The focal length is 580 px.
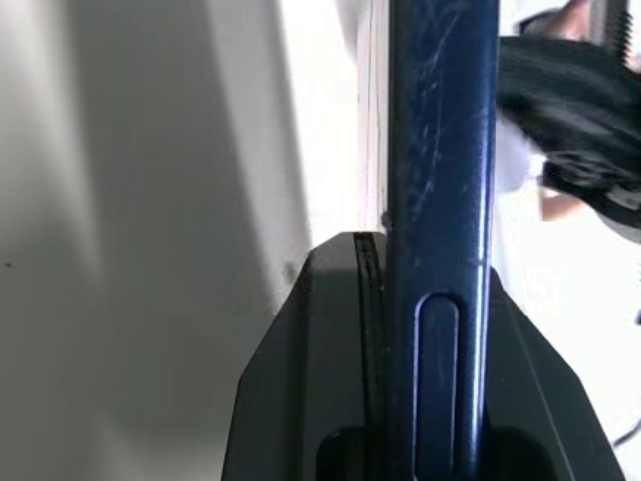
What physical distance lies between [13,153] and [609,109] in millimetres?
140

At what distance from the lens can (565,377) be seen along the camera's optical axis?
0.220ft

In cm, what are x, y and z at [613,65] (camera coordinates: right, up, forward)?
(8.0, 4.8, 15.3)

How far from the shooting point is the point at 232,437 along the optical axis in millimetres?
63

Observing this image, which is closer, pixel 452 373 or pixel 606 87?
pixel 452 373

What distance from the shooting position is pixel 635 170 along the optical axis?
166mm

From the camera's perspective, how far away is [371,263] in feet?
0.258

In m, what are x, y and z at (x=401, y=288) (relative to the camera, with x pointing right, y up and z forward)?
(0.008, -0.005, 0.058)

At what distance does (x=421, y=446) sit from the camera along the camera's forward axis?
5.9 cm

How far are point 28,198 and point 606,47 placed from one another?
0.564 feet

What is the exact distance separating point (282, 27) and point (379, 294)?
0.115m

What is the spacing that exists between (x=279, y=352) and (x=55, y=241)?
4.5 cm

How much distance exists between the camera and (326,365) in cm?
6.6

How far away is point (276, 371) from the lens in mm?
68

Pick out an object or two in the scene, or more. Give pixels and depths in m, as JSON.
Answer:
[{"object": "phone", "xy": [446, 140], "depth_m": 0.056}]

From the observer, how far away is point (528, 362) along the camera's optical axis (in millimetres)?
68
